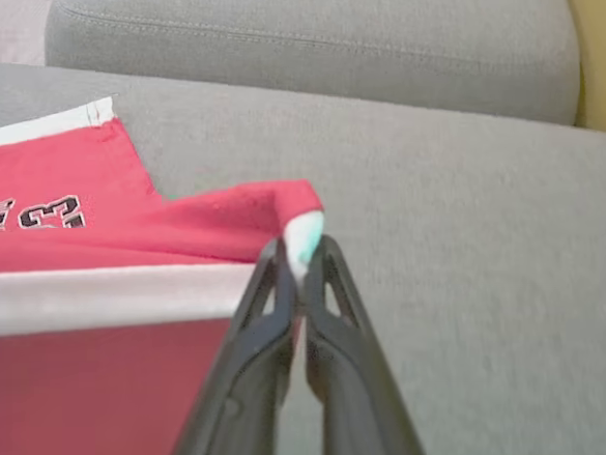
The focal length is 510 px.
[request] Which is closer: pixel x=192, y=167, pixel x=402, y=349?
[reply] Pixel x=402, y=349.
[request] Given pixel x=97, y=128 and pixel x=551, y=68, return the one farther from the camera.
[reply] Pixel x=551, y=68.
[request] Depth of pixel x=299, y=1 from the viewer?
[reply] 488 mm.
